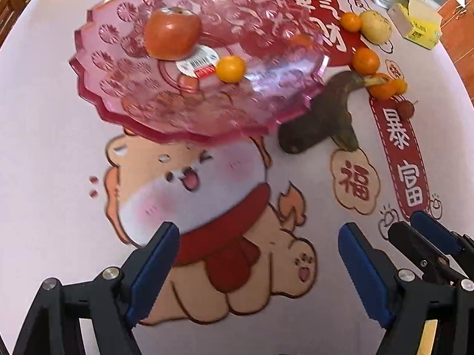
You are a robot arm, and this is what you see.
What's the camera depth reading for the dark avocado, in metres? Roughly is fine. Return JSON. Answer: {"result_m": 0.23}
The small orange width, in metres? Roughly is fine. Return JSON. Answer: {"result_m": 0.03}
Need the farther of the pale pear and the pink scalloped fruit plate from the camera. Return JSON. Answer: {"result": "pale pear"}
